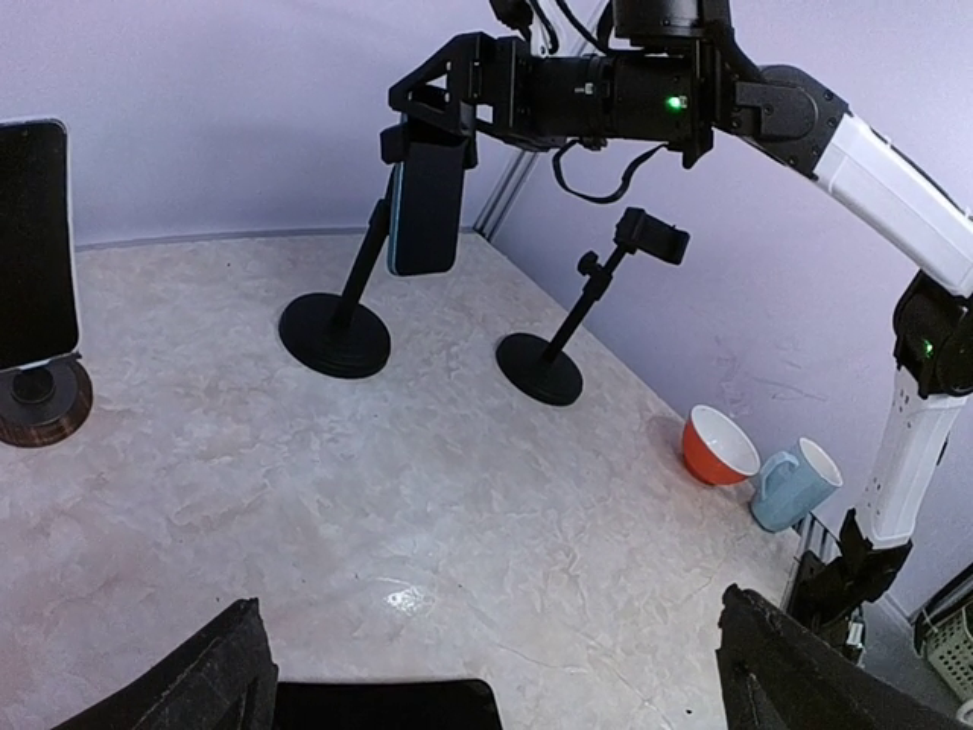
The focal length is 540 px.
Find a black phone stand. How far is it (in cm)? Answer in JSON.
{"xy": [535, 364], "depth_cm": 62.5}
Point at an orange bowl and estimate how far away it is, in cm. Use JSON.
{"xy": [710, 452], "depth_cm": 58.5}
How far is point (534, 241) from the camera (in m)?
0.926
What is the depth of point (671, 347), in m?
0.809
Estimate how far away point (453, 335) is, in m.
0.618
